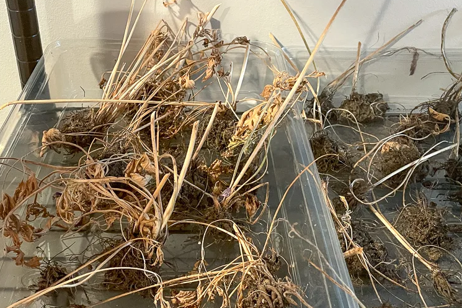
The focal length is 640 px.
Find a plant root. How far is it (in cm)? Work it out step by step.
Location: (424, 226)
Opposite edges: (408, 204), (443, 254)
Apparent span = sqrt((443 - 408)**2 + (254 - 204)**2) = 61 px
Physical span ~ 6.4 cm
Distance = focal length * physical span / apparent span = 640 * 6.4 / 61 = 67.1 cm
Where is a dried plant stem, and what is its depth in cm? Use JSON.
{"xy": [68, 102], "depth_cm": 68.1}
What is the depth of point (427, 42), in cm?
88.7
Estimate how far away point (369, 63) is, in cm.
87.0
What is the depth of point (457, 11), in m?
0.86
